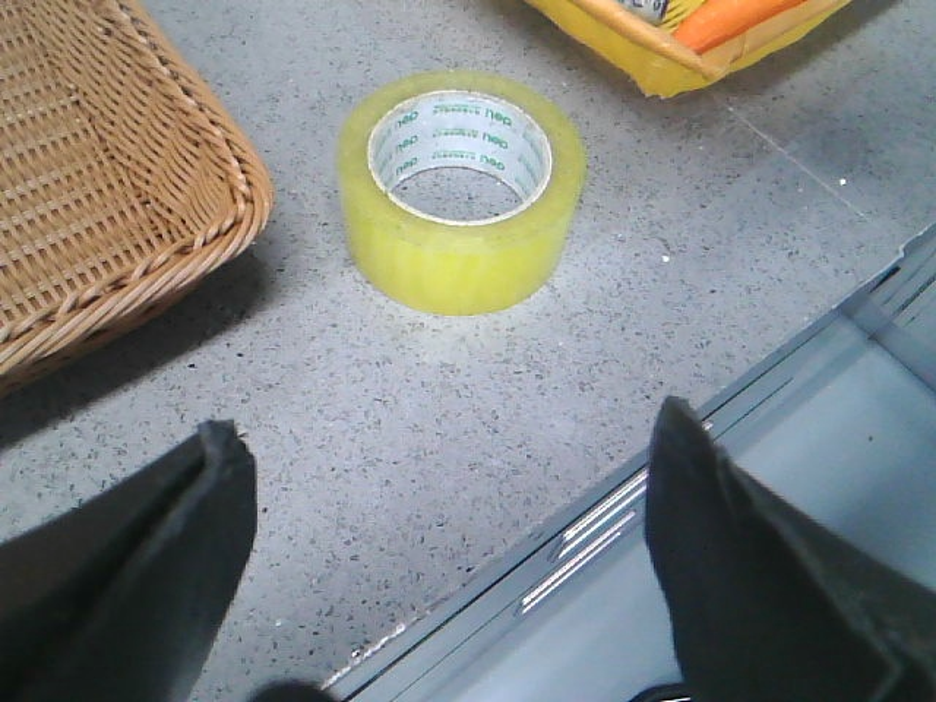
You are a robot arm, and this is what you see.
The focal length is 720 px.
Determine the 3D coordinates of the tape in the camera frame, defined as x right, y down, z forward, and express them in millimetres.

(2, -97, 351)

